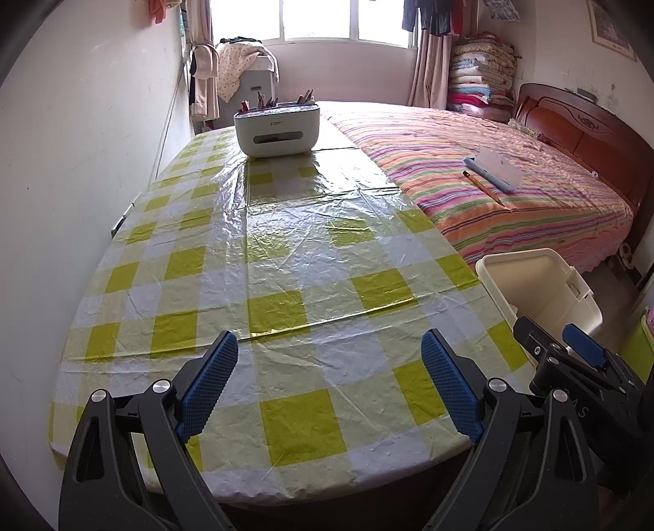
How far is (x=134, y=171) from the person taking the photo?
681 millimetres

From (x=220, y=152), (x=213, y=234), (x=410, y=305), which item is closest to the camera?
(x=410, y=305)

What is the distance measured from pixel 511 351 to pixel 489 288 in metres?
0.083

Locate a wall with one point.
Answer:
[82, 163]

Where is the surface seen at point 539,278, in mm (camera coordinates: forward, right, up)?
(326, 369, -18)

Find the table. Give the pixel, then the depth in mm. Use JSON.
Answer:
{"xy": [286, 253], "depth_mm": 306}

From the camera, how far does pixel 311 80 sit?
82.22 inches

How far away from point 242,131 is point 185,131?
43.53 inches

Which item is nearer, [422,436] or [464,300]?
[422,436]

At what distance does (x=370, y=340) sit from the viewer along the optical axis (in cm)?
22.0

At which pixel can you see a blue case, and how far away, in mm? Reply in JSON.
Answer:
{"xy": [495, 172], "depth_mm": 486}

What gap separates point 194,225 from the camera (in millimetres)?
361

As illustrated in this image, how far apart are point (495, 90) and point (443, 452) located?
2.909 meters

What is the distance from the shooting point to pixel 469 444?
0.465 feet

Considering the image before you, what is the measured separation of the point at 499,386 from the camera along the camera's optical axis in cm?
6.6

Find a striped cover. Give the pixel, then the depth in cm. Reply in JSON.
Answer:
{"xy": [511, 196], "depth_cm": 43.6}

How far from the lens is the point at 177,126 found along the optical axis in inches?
41.65

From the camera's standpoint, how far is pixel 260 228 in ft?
1.139

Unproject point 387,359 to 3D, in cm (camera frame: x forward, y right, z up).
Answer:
(20.5, 5.1, -7.9)

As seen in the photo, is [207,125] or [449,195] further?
[207,125]

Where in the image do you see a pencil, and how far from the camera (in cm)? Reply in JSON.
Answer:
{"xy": [482, 188], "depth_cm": 44.2}

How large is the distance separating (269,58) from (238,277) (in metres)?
2.127
